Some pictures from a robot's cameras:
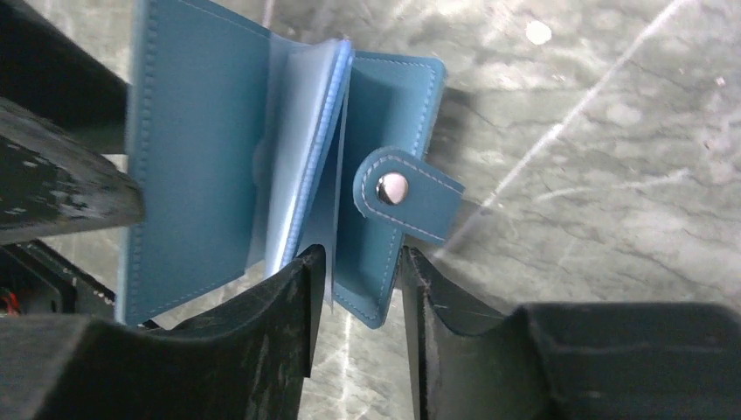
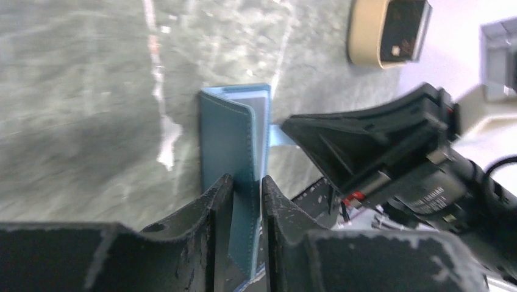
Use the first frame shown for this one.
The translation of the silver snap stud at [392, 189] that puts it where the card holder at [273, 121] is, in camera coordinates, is 4.3cm left, 2.6cm up and 3.0cm forward.
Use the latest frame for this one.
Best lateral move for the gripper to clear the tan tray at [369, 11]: left.
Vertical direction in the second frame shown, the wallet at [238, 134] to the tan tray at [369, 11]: up.
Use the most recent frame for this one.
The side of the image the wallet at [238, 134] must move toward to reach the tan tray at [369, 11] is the right.
